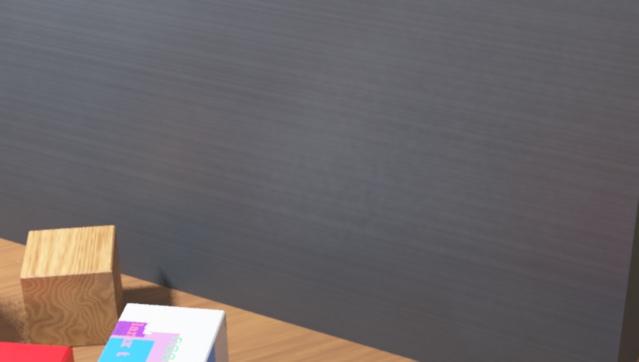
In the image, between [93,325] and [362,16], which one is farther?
[93,325]

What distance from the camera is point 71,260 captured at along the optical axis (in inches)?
21.63

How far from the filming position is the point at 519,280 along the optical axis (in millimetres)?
500

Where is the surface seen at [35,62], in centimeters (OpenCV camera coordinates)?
(-13.7, -5.8, 57.7)

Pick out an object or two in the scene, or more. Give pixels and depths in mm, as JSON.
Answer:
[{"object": "cube", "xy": [71, 286], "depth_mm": 543}]

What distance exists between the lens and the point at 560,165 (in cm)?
46.7

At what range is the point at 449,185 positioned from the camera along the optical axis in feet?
1.627

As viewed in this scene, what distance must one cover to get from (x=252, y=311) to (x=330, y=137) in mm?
114

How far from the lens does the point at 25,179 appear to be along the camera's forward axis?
0.617 metres

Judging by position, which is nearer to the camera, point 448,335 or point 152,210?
point 448,335

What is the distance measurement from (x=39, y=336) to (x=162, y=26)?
0.156m

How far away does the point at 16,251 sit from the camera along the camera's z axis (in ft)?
2.085

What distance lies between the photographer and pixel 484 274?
19.98 inches

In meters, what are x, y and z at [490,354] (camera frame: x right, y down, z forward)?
(0.075, 0.076, 0.524)

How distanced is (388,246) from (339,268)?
3.0 centimetres

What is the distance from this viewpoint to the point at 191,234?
57.8cm

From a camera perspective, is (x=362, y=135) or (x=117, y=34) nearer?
(x=362, y=135)

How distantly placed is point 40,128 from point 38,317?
0.101 metres
